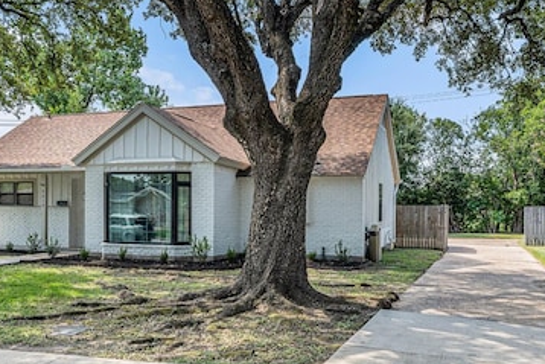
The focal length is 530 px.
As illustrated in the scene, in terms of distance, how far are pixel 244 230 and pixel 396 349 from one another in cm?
1026

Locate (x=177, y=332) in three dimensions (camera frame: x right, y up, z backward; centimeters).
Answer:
(-111, -175, -599)

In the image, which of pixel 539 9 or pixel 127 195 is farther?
pixel 127 195

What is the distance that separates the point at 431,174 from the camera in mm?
33452

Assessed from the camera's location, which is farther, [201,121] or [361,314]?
[201,121]

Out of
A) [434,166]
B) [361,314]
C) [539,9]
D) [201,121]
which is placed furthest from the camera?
[434,166]

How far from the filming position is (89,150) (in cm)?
1430

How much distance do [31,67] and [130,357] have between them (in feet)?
38.2

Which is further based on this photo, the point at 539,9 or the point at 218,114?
the point at 218,114

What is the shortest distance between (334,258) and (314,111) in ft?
25.1

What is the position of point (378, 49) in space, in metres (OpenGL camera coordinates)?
(2.52, 3.17, -13.10)

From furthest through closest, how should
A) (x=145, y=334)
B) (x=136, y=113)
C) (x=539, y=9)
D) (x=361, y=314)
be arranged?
(x=136, y=113) > (x=539, y=9) > (x=361, y=314) > (x=145, y=334)

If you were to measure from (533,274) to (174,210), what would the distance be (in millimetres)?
8714

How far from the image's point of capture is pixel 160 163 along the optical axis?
13.8m

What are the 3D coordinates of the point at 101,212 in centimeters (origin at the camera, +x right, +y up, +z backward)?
(-486, -87, -1469)

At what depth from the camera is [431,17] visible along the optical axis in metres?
12.5

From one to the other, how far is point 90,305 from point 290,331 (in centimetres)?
320

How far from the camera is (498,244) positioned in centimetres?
2292

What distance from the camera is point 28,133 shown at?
61.0 ft

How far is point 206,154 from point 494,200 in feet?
81.4

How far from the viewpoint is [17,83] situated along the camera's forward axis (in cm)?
1566

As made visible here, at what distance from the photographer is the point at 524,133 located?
29.4 meters

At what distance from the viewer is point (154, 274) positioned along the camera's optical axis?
11540mm
